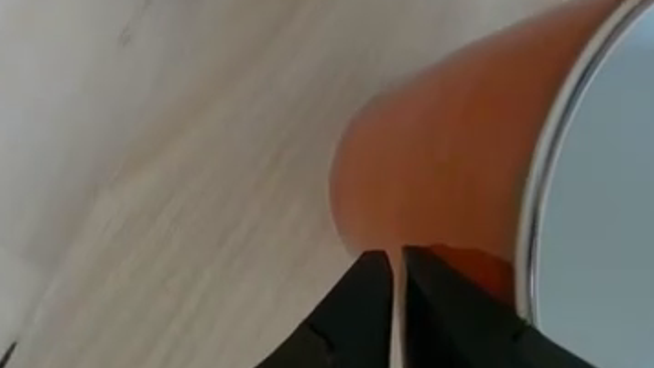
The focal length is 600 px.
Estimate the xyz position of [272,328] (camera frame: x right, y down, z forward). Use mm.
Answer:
(-18, 47, 196)

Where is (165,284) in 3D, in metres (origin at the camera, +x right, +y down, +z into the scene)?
(-0.050, 0.031, 0.185)

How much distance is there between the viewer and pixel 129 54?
0.22 metres

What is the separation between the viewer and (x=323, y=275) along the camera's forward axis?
0.20 metres

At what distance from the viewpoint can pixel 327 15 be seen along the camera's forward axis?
0.19 meters

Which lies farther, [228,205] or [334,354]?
[228,205]

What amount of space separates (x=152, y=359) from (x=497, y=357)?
0.15 m

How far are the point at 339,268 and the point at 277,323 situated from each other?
2.7 cm

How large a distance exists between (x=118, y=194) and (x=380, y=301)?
4.79 inches

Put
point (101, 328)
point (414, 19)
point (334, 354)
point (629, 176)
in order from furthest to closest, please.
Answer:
point (414, 19)
point (101, 328)
point (629, 176)
point (334, 354)

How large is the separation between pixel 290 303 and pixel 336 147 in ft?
0.18

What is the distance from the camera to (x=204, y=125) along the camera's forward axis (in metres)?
0.18

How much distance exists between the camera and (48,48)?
8.21 inches

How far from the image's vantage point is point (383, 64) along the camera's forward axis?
0.656 feet

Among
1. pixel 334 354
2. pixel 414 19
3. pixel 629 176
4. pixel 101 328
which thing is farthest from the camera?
pixel 414 19

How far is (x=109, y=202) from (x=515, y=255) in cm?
13.1

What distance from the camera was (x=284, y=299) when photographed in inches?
7.75

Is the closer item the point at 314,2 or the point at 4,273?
the point at 314,2

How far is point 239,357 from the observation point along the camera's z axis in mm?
194

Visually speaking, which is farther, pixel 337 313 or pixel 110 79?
pixel 110 79

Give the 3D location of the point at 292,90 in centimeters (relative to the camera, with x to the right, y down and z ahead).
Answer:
(-1.1, -3.0, 19.1)

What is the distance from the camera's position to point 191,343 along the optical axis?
0.19 metres
